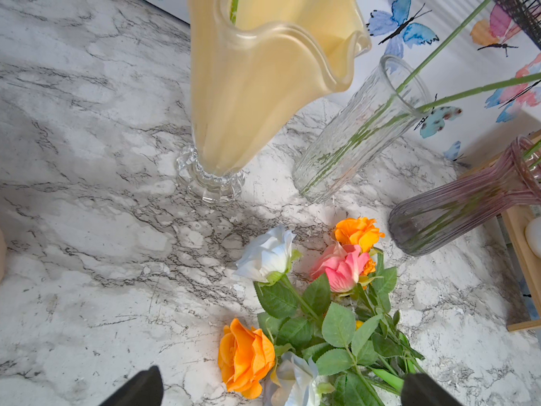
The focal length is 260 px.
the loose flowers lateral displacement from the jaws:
Right 5.3 cm
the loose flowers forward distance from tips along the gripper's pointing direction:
14.8 cm
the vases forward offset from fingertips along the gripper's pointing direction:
27.1 cm
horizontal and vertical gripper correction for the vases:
Right 9.1 cm, up 5.1 cm
